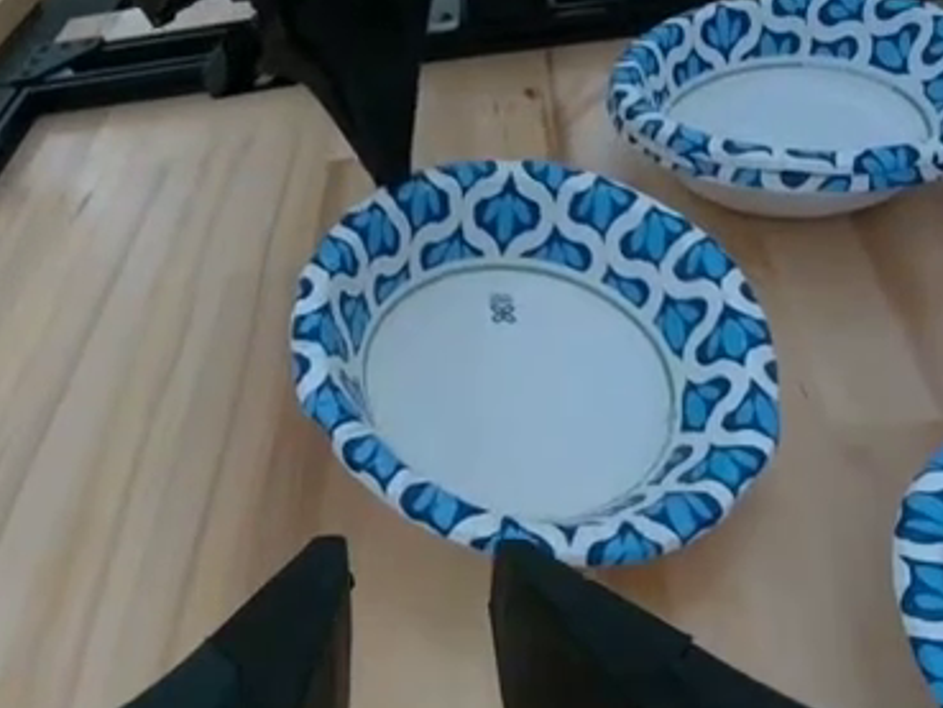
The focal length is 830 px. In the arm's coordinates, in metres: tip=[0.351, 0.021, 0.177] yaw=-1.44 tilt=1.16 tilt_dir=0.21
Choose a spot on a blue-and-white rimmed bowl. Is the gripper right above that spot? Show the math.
Blue-and-white rimmed bowl: pixel (537, 364)
Going straight down, the gripper lands: below the image
Offset right in the image ≈ 0.038 m
Offset up in the image ≈ 0.196 m
Image right, in the arm's axes = (cos(yaw), sin(yaw)) = (cos(-1.44), sin(-1.44)) = (0.130, -0.991)
Image up, in the arm's axes = (-sin(yaw), cos(yaw)) = (0.991, 0.130)
Move = offset right × image right + offset up × image up = 0.038 × (0.130, -0.991) + 0.196 × (0.991, 0.130) = (0.199, -0.012) m
Target = tip + move = (0.351, 0.021) + (0.199, -0.012) = (0.550, 0.009) m
Length of the move = √(0.199² + (-0.012)²) = 0.199 m
Lined up (within 0.02 m)? 0.199 ≥ 0.02, so no
